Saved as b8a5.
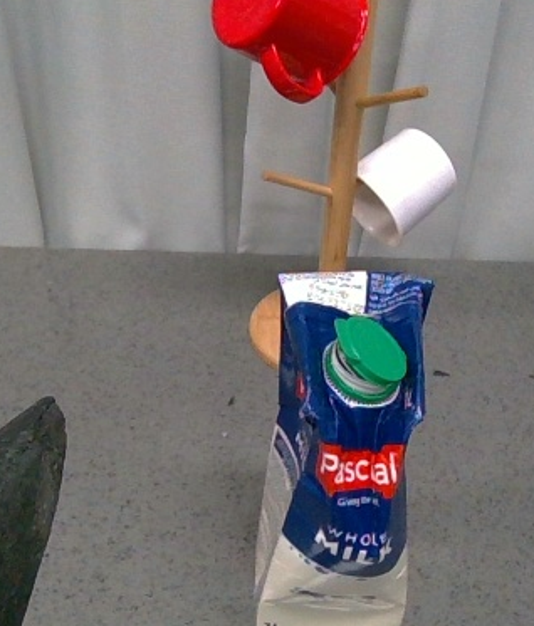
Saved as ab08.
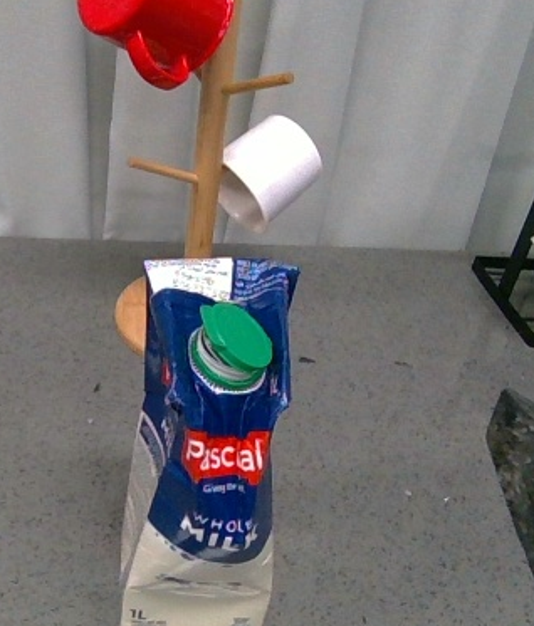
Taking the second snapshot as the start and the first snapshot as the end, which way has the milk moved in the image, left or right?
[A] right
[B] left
[A] right
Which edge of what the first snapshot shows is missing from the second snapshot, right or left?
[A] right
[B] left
[B] left
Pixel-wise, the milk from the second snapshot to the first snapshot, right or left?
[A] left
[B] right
[B] right
